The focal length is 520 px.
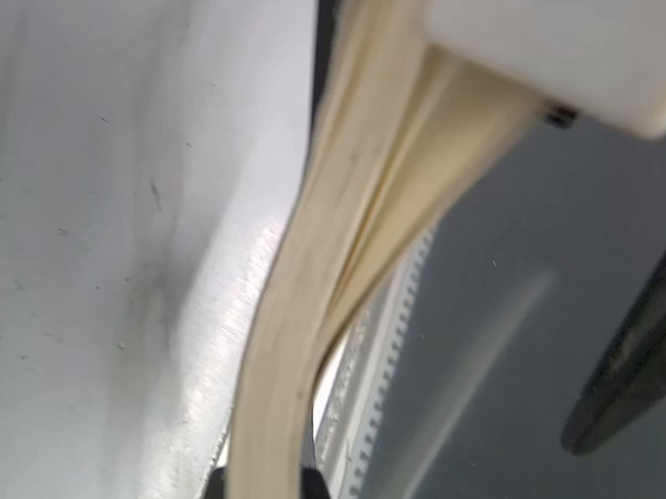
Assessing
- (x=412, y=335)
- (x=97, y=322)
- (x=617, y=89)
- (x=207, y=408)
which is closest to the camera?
(x=617, y=89)

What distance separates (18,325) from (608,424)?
10.43 inches

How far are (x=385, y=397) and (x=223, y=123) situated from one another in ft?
0.709

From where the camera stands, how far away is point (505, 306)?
1.549 feet

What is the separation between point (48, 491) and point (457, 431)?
0.949 feet

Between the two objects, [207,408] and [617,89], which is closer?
[617,89]

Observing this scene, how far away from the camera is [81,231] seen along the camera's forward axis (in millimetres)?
286

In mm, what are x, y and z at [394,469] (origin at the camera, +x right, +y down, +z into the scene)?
(39, 143, 390)

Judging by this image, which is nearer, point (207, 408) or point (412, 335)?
point (207, 408)

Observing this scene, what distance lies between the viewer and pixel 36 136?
0.277 m

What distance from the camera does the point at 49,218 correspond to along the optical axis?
0.909 feet

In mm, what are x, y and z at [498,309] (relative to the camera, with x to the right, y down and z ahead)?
(135, 45, 468)

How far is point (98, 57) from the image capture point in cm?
30.2

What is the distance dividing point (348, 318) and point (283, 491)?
2.3cm

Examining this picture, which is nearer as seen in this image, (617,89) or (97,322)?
(617,89)

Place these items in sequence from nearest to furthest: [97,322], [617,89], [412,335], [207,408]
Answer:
[617,89] → [97,322] → [207,408] → [412,335]

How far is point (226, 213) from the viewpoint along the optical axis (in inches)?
13.35

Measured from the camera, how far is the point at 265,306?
7.3 cm

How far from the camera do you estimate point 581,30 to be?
5.5cm

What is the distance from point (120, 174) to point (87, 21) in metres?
0.097

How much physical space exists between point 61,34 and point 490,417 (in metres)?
0.409

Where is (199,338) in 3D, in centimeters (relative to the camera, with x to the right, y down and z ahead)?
(-8.4, 5.1, 32.0)

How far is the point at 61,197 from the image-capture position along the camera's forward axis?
28.1cm
